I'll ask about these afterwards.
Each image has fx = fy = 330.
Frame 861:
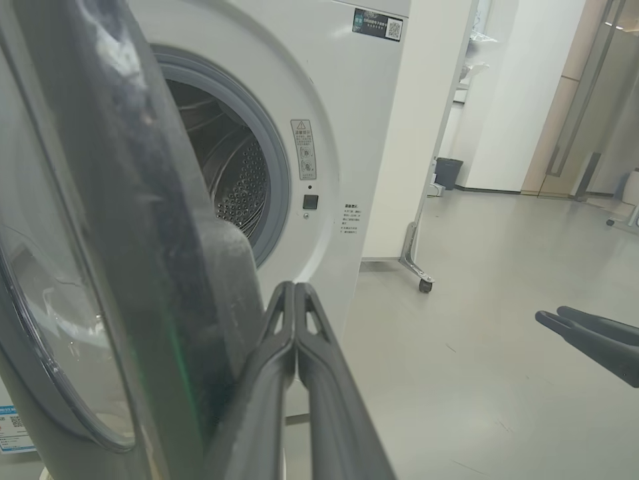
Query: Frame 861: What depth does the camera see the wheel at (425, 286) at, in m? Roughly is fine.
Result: Approximately 1.3 m
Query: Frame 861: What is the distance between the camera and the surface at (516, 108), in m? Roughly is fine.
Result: Approximately 3.3 m
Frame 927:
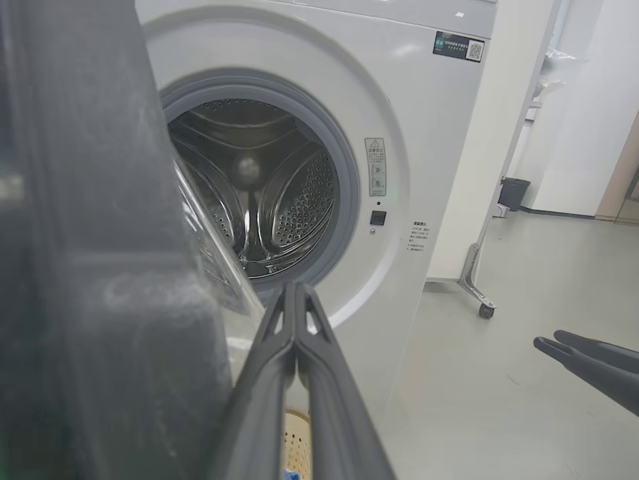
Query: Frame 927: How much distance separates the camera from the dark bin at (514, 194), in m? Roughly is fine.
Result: Approximately 3.3 m
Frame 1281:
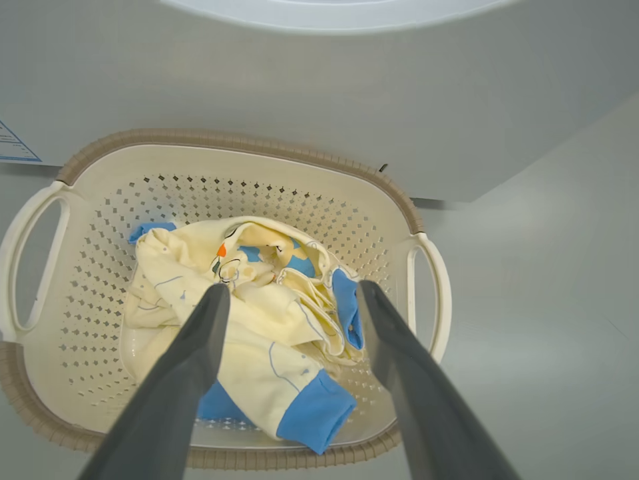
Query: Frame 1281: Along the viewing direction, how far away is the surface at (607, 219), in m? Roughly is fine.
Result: Approximately 0.6 m
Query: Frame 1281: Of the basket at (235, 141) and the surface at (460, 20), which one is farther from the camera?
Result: The basket at (235, 141)
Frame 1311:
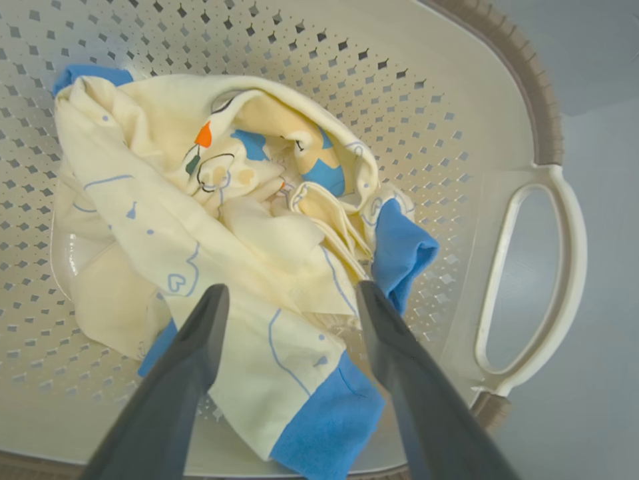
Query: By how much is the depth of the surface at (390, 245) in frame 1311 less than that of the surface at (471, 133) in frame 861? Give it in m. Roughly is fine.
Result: 3.2 m
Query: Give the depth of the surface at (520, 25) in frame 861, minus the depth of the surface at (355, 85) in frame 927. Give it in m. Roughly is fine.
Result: 2.6 m
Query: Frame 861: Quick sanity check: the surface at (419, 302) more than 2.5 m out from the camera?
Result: No
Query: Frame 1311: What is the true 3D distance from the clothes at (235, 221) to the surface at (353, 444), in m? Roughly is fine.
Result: Approximately 0.1 m
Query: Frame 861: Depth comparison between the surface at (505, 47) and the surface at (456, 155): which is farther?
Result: The surface at (456, 155)
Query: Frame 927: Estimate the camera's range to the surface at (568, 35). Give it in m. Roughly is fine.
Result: Approximately 3.0 m
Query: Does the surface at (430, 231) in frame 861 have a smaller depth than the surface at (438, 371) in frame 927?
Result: No
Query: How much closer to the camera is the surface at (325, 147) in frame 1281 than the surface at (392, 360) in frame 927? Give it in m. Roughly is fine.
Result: 0.3 m
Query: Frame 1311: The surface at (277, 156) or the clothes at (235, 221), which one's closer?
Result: The clothes at (235, 221)
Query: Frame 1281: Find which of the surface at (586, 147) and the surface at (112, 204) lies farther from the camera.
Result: The surface at (586, 147)
